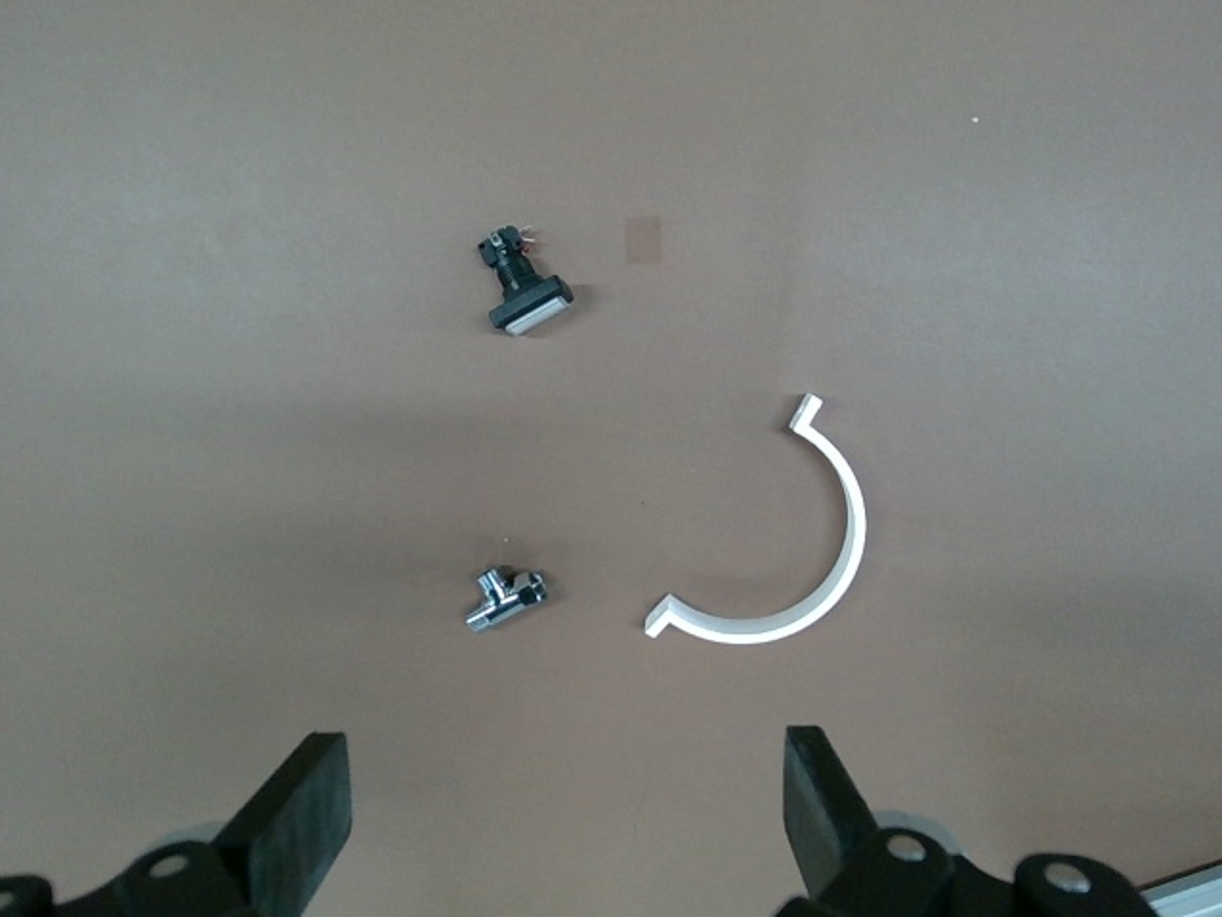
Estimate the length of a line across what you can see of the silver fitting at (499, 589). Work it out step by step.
Real size ≈ 3.7 cm
Endpoints: (489, 568), (513, 616)
Apparent size = √((513 − 489)² + (616 − 568)²) = 54 px
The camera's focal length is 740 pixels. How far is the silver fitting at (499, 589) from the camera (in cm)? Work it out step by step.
Depth = focal length × real size ÷ apparent size = 740 × 3.7 ÷ 54 = 50.7 cm
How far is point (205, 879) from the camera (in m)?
0.100
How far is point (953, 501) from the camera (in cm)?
49.0
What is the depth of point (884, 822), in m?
0.534
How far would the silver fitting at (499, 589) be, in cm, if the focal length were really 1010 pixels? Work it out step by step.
Depth = focal length × real size ÷ apparent size = 1010 × 3.7 ÷ 54 = 69.2 cm
